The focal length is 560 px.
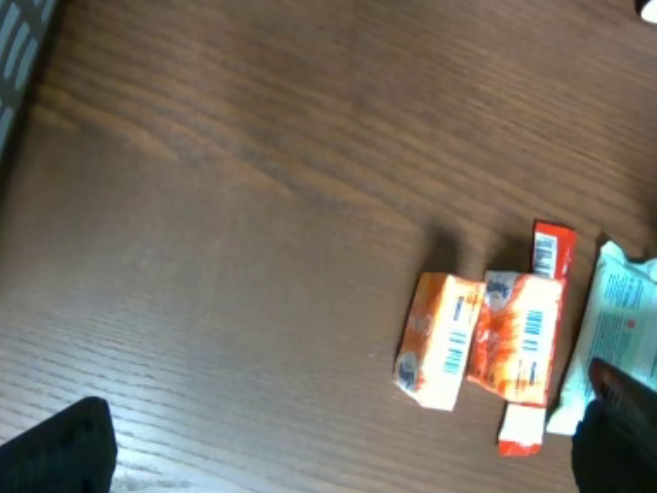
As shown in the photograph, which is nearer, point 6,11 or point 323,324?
point 6,11

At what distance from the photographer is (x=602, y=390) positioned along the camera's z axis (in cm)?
33.4

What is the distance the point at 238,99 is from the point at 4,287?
172 millimetres

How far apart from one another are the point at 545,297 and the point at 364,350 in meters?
0.115

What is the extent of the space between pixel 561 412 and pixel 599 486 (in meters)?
0.328

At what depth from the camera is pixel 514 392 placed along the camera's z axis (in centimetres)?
32.3

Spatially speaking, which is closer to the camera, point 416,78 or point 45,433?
point 45,433

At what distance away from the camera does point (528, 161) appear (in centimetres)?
38.1

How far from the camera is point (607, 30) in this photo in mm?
393

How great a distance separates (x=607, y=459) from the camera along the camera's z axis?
8.4cm

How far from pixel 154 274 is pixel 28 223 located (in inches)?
2.95

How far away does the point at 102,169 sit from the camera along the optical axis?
0.327m

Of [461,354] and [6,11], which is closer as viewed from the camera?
[6,11]

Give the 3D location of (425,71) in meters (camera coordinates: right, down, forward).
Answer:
(0.064, -0.116, 0.366)

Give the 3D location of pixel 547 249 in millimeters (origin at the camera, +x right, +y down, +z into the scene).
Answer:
(148, 2, 374)

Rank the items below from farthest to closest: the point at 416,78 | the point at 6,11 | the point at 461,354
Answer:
the point at 416,78
the point at 461,354
the point at 6,11

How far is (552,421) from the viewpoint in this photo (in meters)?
0.383

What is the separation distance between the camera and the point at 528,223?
38.1 cm

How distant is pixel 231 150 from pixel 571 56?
248mm

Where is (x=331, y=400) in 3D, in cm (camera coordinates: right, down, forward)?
(0.2, 9.7, 35.4)

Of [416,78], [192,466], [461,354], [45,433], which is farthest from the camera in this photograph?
[416,78]

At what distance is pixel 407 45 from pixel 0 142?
244 mm

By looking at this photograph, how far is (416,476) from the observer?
0.365 metres
